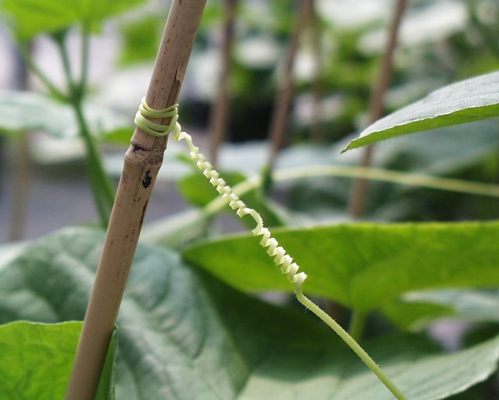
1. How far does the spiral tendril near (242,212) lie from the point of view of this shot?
307 mm
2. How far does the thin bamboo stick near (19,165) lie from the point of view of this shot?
667 mm
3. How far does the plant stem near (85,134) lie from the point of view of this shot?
456 mm
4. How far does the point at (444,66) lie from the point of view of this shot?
848 mm
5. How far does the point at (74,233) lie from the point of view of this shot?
399 mm
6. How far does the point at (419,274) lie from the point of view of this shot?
390 mm
